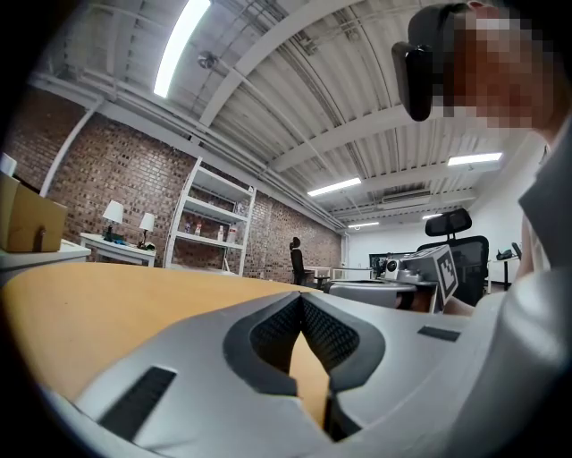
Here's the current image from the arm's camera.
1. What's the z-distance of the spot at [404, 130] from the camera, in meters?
1.61 m
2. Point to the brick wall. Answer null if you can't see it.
[212, 232]
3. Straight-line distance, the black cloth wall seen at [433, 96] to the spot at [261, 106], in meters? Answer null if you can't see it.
null
